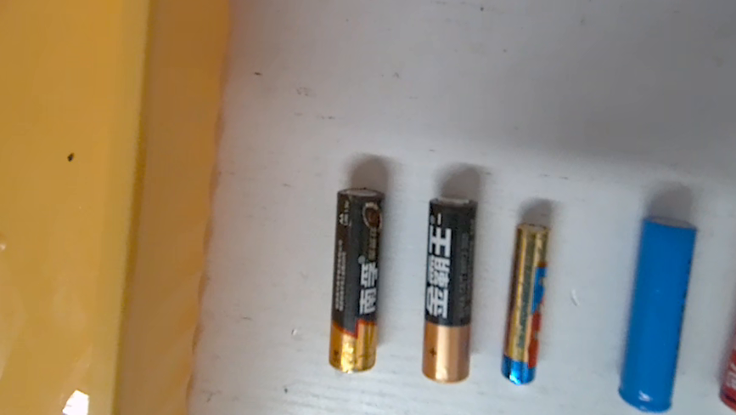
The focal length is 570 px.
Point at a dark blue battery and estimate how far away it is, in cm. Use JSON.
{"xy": [666, 239], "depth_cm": 15.0}
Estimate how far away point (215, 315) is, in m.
0.181
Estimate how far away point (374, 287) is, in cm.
16.4
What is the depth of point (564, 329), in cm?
16.8
